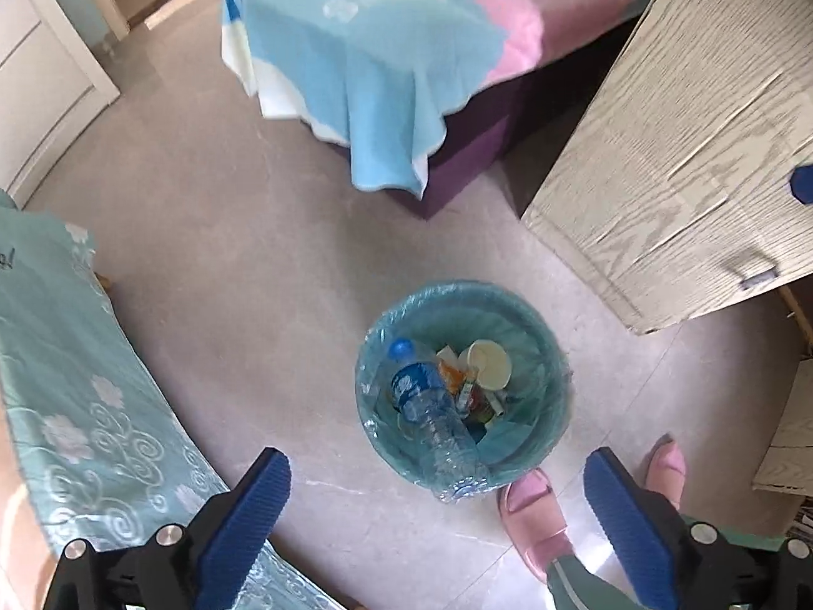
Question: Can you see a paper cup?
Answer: yes

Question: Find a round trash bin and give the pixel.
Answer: (545, 351)

